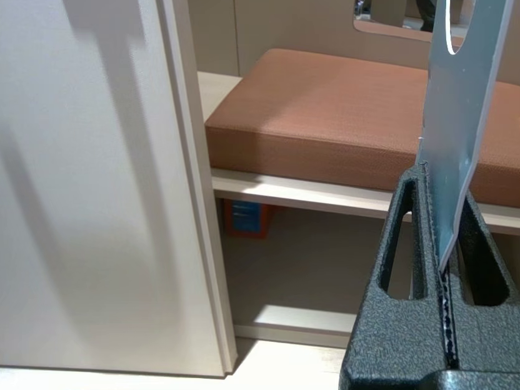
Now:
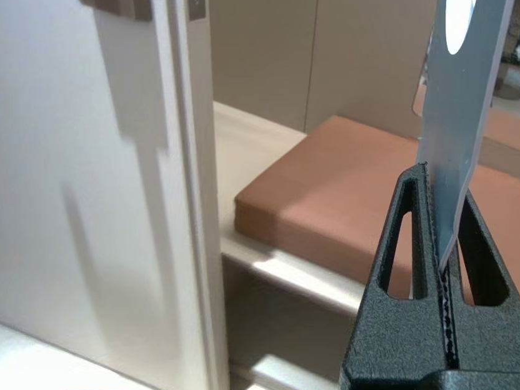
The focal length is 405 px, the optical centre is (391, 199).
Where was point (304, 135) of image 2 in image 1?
[239, 78]
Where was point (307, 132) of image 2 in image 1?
[242, 74]
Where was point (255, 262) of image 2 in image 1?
[244, 190]
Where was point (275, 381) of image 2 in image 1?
[279, 326]
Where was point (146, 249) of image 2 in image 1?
[124, 187]
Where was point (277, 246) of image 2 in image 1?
[262, 171]
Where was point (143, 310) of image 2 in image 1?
[126, 273]
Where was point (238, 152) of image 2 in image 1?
hidden
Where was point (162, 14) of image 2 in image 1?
out of view
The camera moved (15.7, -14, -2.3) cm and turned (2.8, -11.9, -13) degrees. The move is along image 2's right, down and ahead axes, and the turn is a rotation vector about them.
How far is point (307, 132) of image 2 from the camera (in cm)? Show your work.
Same point in image 1: (242, 74)
Lens distortion: small
Without the rotation = (242, 74) rotated by (-2.8, 11.9, 13) degrees = (360, 81)
Disparity in x = 360 − 307 = 53 px
Pixels from centre = 360 − 391 = -31 px
Depth = (focal length × move right − pixels from centre × move ahead) / disparity = (405 × 15.7 − (-31) × (-2.3)) / 53 = (6358.5 − 71.3) / 53 = 6287.2 / 53 = 118.6 cm
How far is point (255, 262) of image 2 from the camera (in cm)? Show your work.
Same point in image 1: (244, 190)
Lens distortion: small
Without the rotation = (244, 190) rotated by (-2.8, 11.9, 13) degrees = (336, 188)
Disparity in x = 336 − 255 = 81 px
Pixels from centre = 336 − 391 = -55 px
Depth = (focal length × move right − pixels from centre × move ahead) / disparity = (405 × 15.7 − (-55) × (-2.3)) / 81 = (6358.5 − 126.5) / 81 = 6232 / 81 = 76.9 cm
